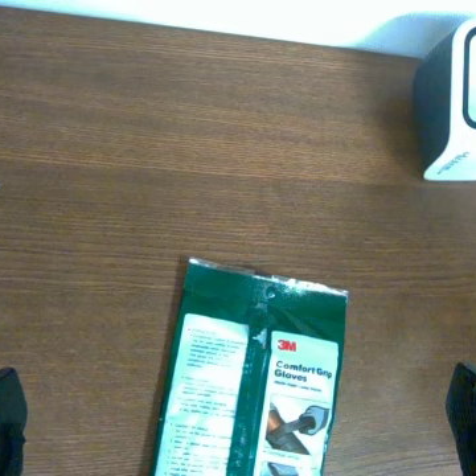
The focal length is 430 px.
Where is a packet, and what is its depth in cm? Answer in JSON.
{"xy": [257, 352], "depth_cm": 34.1}
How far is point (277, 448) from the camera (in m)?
0.33
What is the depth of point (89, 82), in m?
0.38
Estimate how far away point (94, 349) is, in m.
0.32
